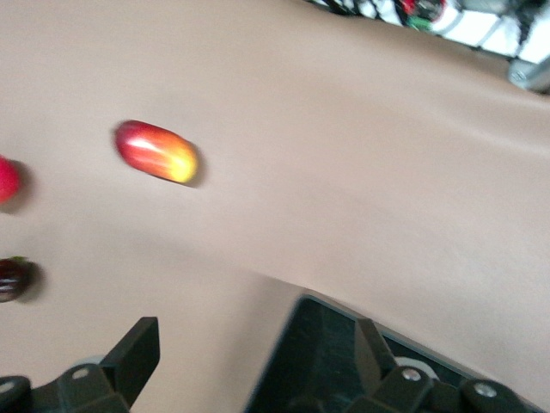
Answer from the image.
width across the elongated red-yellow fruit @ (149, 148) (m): 0.061
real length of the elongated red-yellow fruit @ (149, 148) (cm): 11.1
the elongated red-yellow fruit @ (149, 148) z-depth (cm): 42.7
